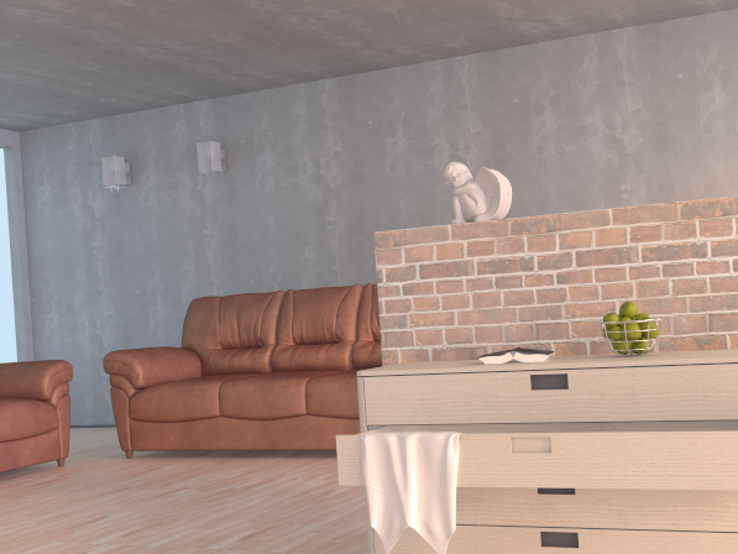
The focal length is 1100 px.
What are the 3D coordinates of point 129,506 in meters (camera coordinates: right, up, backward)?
(-1.06, -1.01, -4.77)

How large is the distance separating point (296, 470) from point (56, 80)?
338 cm

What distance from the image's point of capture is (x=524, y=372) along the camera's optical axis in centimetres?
304

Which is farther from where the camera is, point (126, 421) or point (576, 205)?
point (576, 205)

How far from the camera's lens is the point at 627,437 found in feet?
8.91

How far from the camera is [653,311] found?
3.35 meters

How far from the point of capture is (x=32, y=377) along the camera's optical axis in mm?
6262

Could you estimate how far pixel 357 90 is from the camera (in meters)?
7.79

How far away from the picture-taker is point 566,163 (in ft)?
23.5

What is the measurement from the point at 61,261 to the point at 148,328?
1.02m

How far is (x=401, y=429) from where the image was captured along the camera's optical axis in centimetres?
335

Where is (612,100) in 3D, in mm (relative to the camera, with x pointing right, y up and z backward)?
(1543, 1116, -7052)

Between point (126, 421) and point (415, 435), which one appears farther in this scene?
point (126, 421)

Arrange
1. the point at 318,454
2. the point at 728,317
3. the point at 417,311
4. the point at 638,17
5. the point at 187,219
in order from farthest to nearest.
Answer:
the point at 187,219 > the point at 638,17 > the point at 318,454 > the point at 417,311 > the point at 728,317

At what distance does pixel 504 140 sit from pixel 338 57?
4.04ft

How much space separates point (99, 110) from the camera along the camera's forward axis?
8443 millimetres

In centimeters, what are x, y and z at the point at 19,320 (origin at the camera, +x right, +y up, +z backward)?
(-289, -36, -897)

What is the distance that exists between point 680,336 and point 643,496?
61 centimetres

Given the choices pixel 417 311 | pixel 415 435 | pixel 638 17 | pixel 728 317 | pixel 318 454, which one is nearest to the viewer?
pixel 415 435

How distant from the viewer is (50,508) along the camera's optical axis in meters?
4.84

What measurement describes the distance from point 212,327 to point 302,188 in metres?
1.43

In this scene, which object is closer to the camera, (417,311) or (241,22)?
(417,311)

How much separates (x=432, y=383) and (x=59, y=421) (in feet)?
12.3
